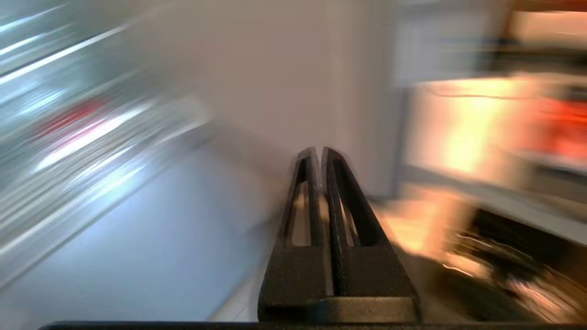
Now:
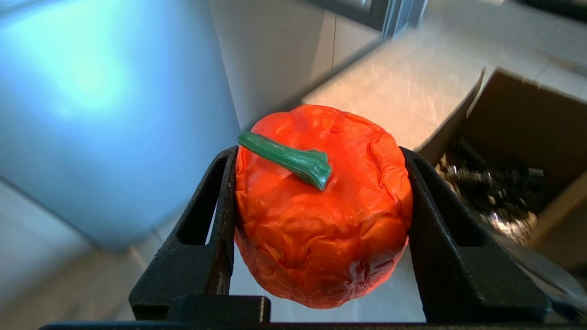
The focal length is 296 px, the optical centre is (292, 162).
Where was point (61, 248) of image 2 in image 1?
out of view
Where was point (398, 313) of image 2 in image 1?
out of view
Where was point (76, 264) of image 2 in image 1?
out of view
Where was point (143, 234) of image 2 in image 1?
out of view
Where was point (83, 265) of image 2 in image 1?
out of view
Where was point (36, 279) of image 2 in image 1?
out of view
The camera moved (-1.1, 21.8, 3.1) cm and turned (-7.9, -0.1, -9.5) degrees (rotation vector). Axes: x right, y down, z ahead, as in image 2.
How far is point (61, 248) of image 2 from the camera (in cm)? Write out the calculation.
Match in image 1: out of view, so can't triangulate
Depth ≈ 93.3 cm
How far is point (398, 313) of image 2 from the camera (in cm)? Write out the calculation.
Match in image 1: out of view, so can't triangulate
Depth ≈ 89.4 cm
